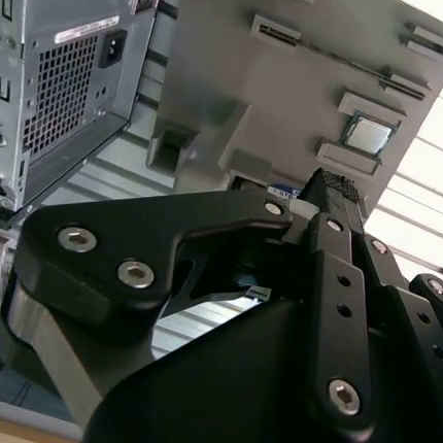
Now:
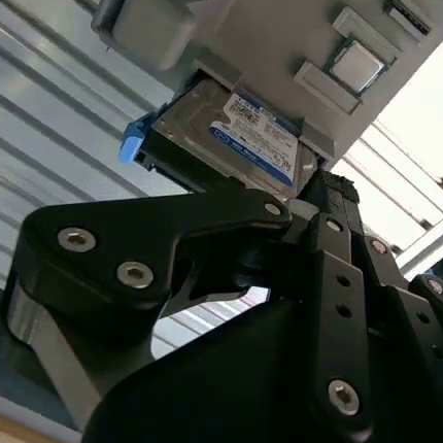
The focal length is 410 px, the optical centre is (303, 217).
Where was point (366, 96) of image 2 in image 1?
[382, 156]
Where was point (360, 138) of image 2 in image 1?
[387, 189]
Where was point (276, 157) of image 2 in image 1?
hidden
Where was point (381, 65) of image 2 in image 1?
[389, 130]
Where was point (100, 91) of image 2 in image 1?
hidden
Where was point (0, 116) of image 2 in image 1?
hidden
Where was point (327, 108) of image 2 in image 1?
[351, 173]
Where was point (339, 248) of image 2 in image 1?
on the gripper
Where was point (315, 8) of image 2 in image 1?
[320, 98]
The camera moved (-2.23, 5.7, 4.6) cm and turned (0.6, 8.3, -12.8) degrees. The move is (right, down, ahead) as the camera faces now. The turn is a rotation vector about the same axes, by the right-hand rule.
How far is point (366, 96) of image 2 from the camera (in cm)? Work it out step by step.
In image 1: (382, 156)
Lens distortion: small
Without the rotation = (382, 156) rotated by (-0.6, -8.3, 12.8) degrees = (333, 174)
Shift in y = 174 - 96 = 78 px
Pixels from centre = 174 - 217 = -43 px
Depth = (focal length * move down - pixels from centre * move ahead) / shift = (410 * 5.7 - (-43) * 4.6) / 78 = (2337 - (-197.8)) / 78 = 2534.8 / 78 = 32.5 cm
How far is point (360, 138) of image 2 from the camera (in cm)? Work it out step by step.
In image 1: (387, 189)
Lens distortion: small
Without the rotation = (387, 189) rotated by (-0.6, -8.3, 12.8) degrees = (330, 206)
Shift in y = 206 - 138 = 68 px
Pixels from centre = 206 - 217 = -11 px
Depth = (focal length * move down - pixels from centre * move ahead) / shift = (410 * 5.7 - (-11) * 4.6) / 68 = (2337 - (-50.6)) / 68 = 2387.6 / 68 = 35.1 cm
